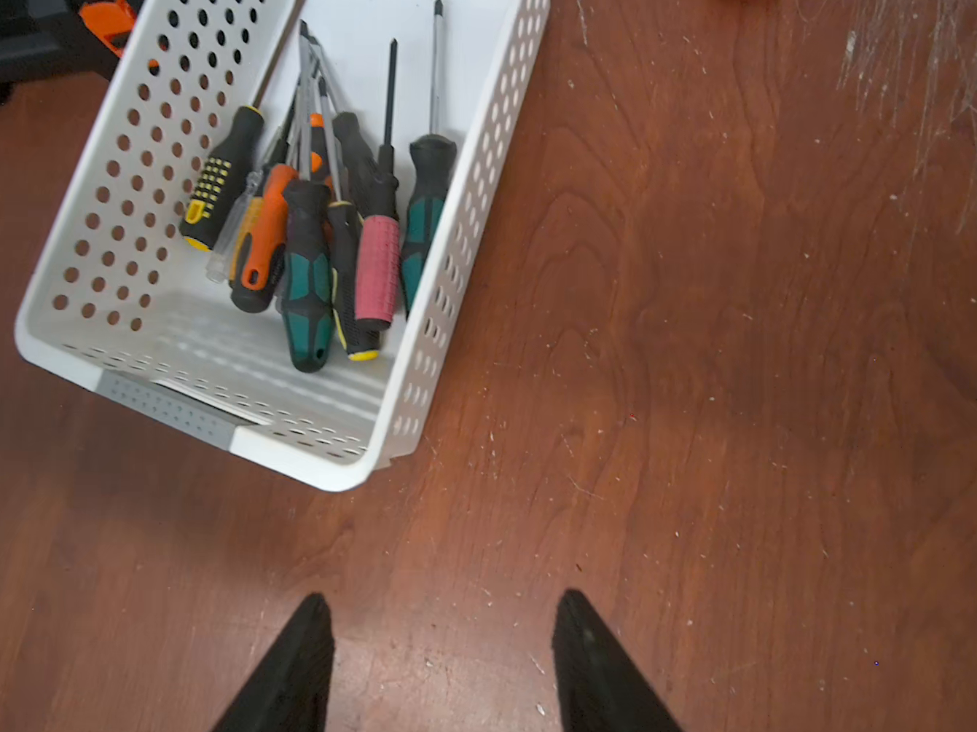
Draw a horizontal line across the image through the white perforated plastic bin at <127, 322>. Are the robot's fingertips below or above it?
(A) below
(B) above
A
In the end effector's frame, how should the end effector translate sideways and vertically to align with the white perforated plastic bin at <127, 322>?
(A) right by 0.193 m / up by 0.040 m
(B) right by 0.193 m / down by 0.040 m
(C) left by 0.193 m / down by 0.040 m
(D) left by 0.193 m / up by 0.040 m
C
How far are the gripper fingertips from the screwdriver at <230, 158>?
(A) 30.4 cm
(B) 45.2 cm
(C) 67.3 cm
A
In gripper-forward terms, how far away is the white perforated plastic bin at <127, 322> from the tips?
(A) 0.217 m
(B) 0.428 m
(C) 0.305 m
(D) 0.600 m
A
